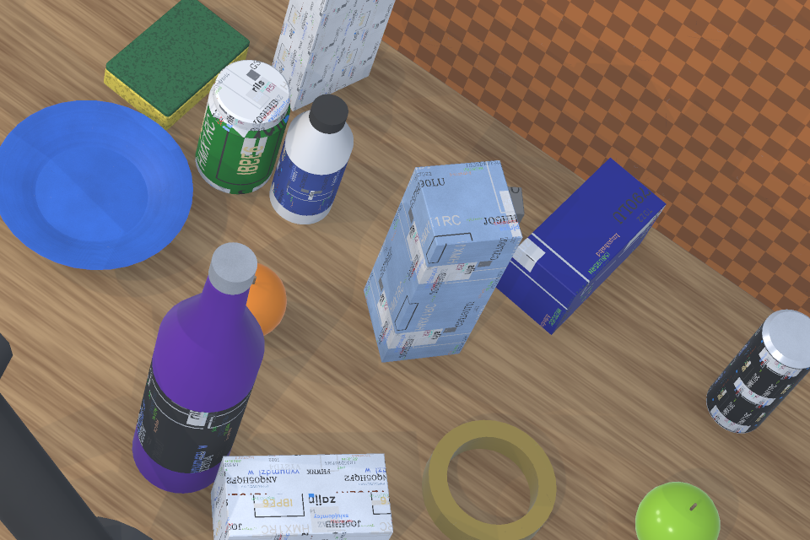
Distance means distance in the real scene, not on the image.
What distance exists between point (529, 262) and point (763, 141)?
54.6 centimetres

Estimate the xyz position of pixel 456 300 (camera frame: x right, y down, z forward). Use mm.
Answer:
(41, 24, 1473)

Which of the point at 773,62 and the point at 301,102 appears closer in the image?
the point at 301,102

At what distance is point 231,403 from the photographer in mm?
1324

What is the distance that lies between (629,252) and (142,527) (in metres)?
0.498

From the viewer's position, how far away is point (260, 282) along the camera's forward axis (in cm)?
149.1

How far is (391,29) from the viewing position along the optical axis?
2229mm

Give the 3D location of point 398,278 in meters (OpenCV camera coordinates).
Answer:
(-0.005, 0.007, 1.479)

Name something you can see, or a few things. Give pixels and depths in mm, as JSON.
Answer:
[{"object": "bottle", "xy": [312, 161], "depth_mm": 1513}, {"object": "plate", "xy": [94, 185], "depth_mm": 1564}]

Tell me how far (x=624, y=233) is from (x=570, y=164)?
2.105ft

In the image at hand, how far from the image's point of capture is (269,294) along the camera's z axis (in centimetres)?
149.1

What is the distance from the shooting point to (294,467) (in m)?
1.402

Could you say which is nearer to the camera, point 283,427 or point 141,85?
point 283,427

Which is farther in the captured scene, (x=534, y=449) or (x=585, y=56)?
(x=585, y=56)

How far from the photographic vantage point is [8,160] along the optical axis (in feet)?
5.062

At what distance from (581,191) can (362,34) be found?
0.764 feet

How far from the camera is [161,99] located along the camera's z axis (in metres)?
1.592

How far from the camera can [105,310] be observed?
1.514 m
